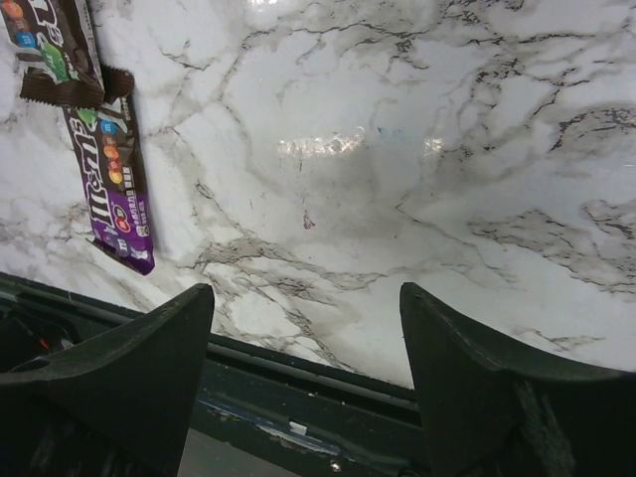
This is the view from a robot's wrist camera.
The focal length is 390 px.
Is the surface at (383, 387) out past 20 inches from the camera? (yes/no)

no

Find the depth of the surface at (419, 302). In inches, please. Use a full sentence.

Measured from the camera, the surface at (419, 302) is 4.7 inches away.

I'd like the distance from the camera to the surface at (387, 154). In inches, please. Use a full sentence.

The z-distance from the camera to the surface at (387, 154) is 6.5 inches.

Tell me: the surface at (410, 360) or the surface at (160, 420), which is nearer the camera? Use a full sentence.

Of the surface at (410, 360) and the surface at (160, 420), the one in front from the camera's view is the surface at (160, 420).

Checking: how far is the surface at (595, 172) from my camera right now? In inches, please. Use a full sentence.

The range from the camera to the surface at (595, 172) is 5.3 inches.

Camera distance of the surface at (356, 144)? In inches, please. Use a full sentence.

The depth of the surface at (356, 144) is 6.7 inches.

